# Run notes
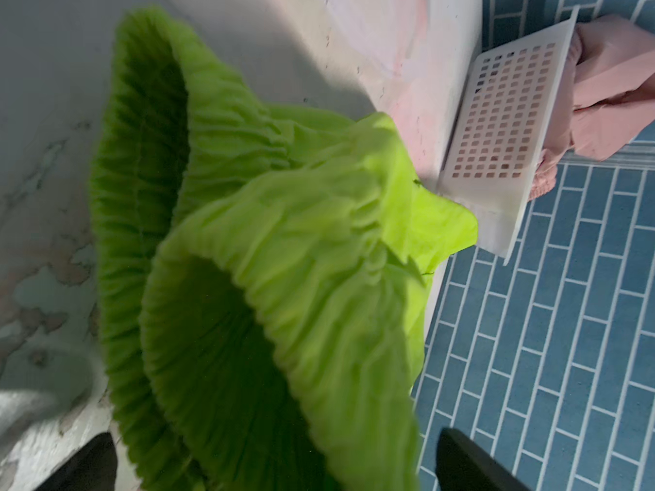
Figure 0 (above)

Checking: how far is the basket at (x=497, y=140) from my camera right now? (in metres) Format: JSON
{"answer_m": 0.468}
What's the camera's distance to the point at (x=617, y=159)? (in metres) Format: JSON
{"answer_m": 0.800}
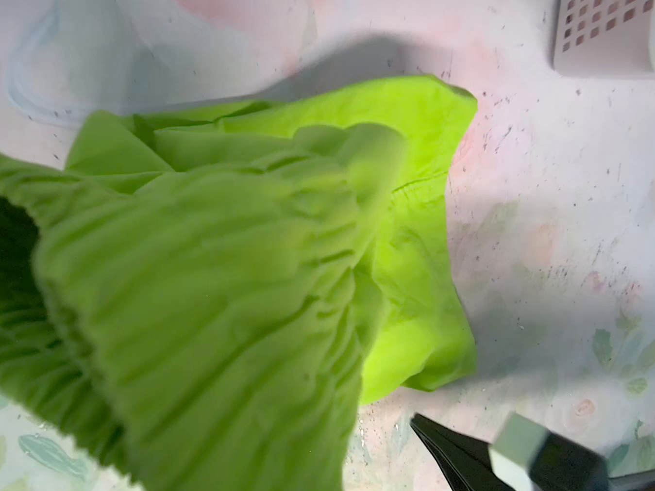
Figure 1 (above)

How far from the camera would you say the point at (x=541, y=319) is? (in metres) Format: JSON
{"answer_m": 0.416}
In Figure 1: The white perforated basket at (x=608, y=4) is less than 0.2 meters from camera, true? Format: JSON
{"answer": false}
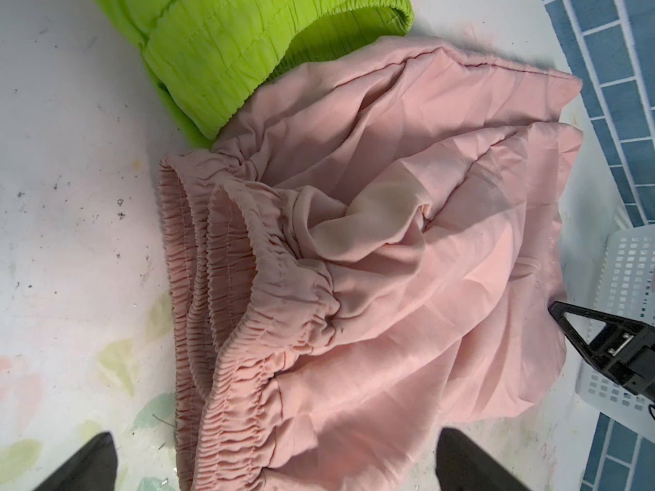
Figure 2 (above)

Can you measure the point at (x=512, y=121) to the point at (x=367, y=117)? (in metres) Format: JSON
{"answer_m": 0.245}
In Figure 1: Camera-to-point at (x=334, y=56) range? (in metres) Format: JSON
{"answer_m": 0.287}
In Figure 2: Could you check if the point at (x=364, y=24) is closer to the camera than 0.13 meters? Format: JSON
{"answer": false}
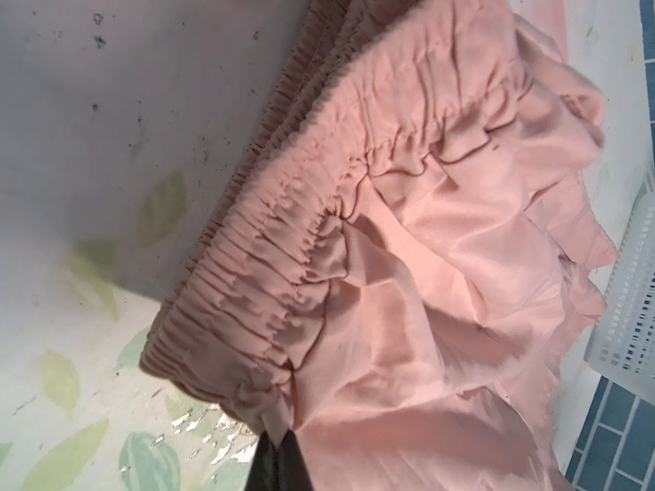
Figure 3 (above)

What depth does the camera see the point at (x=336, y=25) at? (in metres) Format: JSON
{"answer_m": 0.146}
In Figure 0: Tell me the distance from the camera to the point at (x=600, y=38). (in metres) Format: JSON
{"answer_m": 0.489}
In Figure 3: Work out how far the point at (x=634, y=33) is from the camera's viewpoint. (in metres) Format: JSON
{"answer_m": 0.459}
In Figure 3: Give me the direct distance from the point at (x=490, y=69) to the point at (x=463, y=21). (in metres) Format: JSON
{"answer_m": 0.020}
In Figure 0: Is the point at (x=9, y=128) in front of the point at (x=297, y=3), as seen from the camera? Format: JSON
{"answer": true}
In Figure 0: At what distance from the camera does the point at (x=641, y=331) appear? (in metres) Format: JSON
{"answer_m": 0.725}
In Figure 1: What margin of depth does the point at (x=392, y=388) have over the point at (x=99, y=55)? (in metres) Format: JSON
{"answer_m": 0.131}
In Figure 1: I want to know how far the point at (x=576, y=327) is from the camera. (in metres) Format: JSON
{"answer_m": 0.437}
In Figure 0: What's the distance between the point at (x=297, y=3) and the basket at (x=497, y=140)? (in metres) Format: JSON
{"answer_m": 0.393}
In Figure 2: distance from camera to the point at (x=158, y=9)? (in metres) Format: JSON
{"answer_m": 0.133}
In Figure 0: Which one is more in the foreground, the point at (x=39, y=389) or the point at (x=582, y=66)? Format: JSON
{"answer": "point at (x=39, y=389)"}
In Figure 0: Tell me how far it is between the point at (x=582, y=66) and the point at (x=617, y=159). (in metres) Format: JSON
{"answer_m": 0.424}
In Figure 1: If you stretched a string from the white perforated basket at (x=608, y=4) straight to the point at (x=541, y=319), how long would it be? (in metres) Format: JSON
{"answer_m": 0.280}
